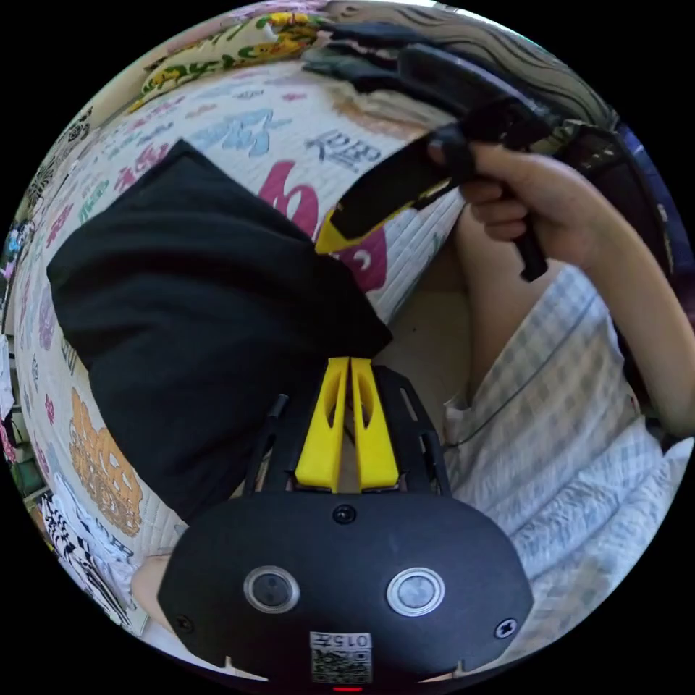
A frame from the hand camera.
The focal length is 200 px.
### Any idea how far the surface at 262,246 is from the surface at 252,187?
0.096 m

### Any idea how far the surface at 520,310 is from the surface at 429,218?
0.150 m

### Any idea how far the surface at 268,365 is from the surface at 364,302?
0.105 m

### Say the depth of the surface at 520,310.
0.146 m

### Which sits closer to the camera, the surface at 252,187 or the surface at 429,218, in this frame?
The surface at 252,187

